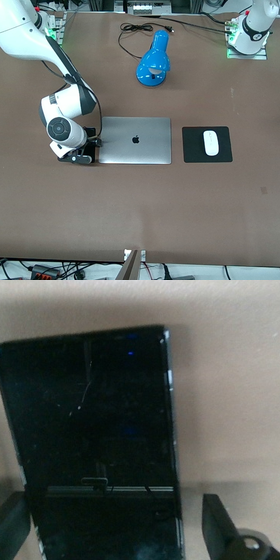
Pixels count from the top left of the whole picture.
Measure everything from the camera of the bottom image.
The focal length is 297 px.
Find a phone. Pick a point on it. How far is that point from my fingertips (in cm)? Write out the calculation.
Where the fingertips would meet: pixel (119, 500), depth ≈ 16.4 cm
Phone: pixel (93, 438), depth ≈ 12.5 cm
Ahead = object depth − fingertip depth = 12.5 − 16.4 = -3.9 cm
Right of the fingertips ≈ -0.9 cm
Down from the fingertips ≈ -4.0 cm
Distance = √(ahead² + right² + down²) = √((-3.9)² + (-0.9)² + (-4.0)²) = 5.7 cm
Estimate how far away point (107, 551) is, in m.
0.14
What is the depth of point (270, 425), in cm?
14.0
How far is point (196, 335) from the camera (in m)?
0.13
